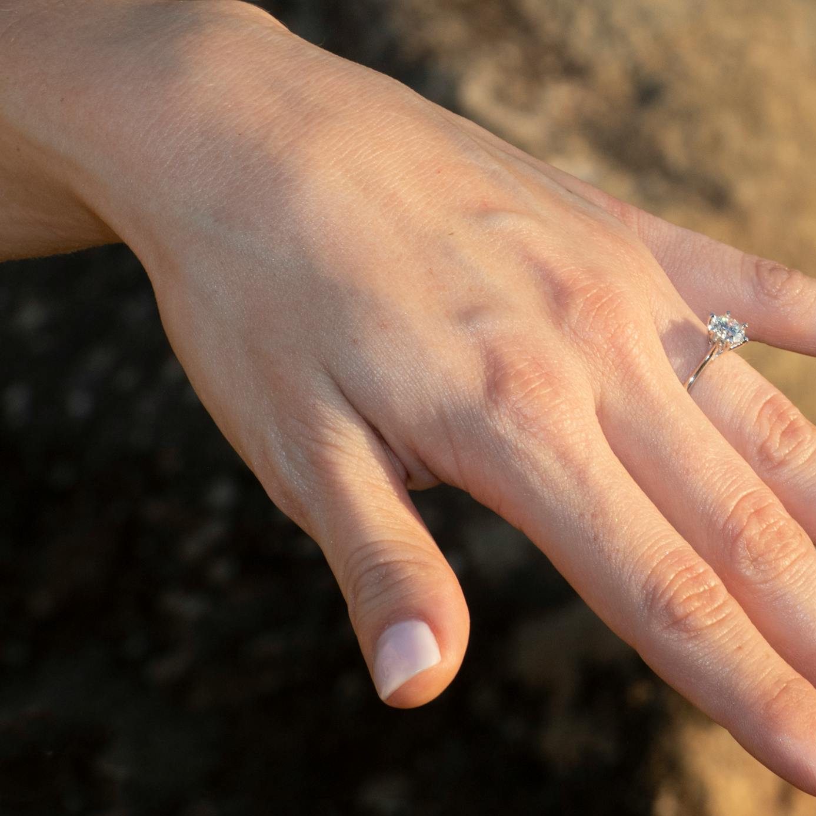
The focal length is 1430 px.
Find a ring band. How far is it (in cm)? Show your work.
Pixel: (720, 342)
Edge pixels: (686, 387), (735, 319)
Size in the image = √((735 − 686)² + (387 − 319)²) = 84 px
Physical size ≈ 1.5 cm
Distance from the camera = focal length × physical size ÷ size in the image = 1430 × 1.5 ÷ 84 = 25.5 cm
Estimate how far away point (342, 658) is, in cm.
28.2
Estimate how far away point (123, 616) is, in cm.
29.2
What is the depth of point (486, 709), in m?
0.275
